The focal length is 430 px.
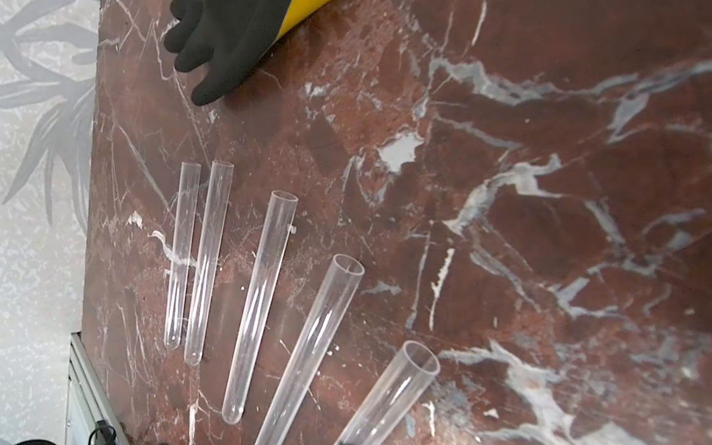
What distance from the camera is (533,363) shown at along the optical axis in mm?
159

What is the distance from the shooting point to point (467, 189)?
0.567 feet

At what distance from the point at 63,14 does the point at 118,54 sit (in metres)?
0.185

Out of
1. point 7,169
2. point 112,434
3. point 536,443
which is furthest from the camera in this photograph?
point 7,169

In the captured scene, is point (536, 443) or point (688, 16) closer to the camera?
point (688, 16)

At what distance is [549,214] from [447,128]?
0.046 meters

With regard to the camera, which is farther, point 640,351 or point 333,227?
point 333,227

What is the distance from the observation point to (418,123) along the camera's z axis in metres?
0.187

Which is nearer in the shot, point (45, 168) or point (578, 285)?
point (578, 285)

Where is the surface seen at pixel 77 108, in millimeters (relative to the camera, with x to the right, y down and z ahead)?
(-425, -164, 573)

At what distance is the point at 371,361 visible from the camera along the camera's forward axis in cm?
20.3

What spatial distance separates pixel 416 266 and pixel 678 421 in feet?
0.276

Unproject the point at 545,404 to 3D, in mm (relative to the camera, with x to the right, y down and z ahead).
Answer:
(57, 54, 156)

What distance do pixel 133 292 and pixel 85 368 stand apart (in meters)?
0.250

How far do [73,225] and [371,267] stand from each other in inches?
23.90

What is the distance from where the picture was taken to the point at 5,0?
1.590 feet

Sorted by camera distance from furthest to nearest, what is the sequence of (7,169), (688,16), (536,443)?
(7,169) → (536,443) → (688,16)

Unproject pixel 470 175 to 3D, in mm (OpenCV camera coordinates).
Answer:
(39, -16, 173)

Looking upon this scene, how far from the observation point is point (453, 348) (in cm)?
17.7

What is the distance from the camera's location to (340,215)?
21.7cm

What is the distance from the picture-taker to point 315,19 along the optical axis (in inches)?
8.97

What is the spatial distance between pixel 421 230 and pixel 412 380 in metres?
0.056

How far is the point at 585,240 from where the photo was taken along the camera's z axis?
0.489ft
